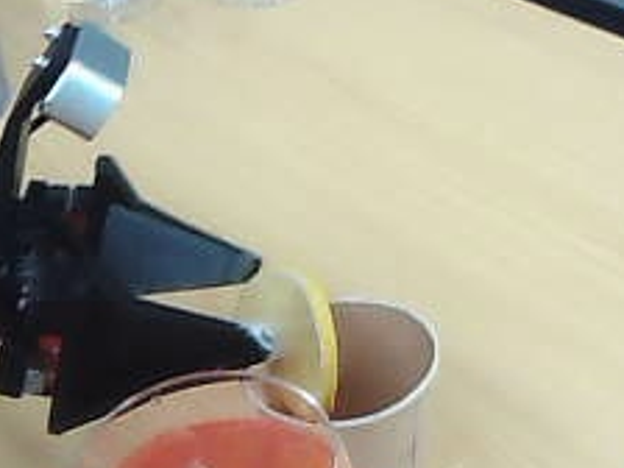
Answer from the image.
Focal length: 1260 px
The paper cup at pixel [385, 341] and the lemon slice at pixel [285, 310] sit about four centimetres from each other.
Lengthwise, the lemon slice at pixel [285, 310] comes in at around six centimetres.
